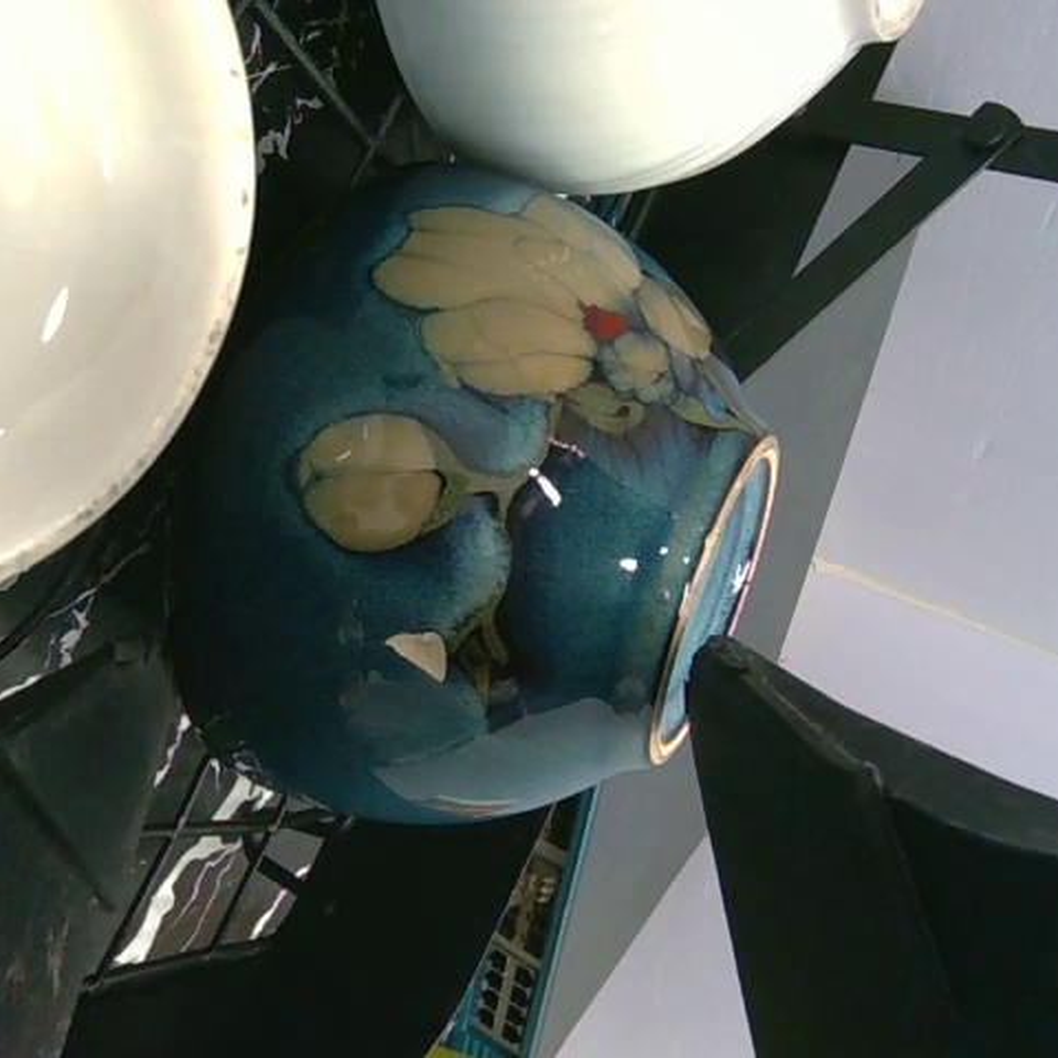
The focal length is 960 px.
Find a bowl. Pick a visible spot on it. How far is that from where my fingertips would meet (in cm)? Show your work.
Where the fingertips would meet: at (425, 652), depth ≈ 14.9 cm
Bowl: at (483, 472), depth ≈ 12.3 cm
Forward = object depth - fingertip depth = 12.3 - 14.9 = -2.6 cm
Right of the fingertips ≈ 0.9 cm
Down from the fingertips ≈ -2.6 cm
Total distance = √(forward² + right² + down²) = √((-2.6)² + 0.9² + (-2.6)²) = 3.8 cm
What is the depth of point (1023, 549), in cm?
62.8
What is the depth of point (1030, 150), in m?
0.216
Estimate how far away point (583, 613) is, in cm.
12.4
